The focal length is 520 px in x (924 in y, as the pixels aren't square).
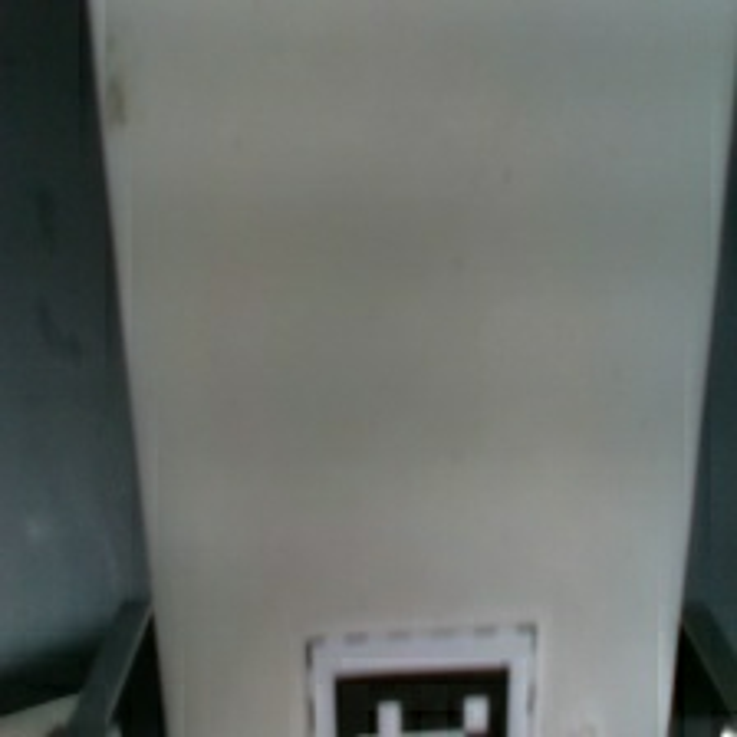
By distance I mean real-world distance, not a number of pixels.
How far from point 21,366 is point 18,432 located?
0.017 meters

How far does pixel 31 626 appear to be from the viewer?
24.2cm

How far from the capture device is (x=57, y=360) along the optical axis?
22.0cm

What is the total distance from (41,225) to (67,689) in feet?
0.418

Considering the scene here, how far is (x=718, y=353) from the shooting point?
220 millimetres

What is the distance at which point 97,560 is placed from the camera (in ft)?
0.784

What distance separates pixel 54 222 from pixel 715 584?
302 millimetres

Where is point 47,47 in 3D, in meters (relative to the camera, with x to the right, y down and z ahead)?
(-0.124, -0.067, 0.198)

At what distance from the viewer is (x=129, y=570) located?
0.788 ft

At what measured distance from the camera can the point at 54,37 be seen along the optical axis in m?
0.197

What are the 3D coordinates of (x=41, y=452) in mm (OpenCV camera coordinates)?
(-145, 22, 227)

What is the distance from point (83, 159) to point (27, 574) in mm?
113

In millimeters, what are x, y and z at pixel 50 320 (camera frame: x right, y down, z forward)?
(-134, -10, 217)

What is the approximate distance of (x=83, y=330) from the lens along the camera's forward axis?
0.716ft

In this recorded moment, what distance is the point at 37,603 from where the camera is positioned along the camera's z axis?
0.241 meters

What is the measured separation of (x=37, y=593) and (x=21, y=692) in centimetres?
3.2

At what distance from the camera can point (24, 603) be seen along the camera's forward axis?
0.240 metres

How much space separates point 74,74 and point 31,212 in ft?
0.122
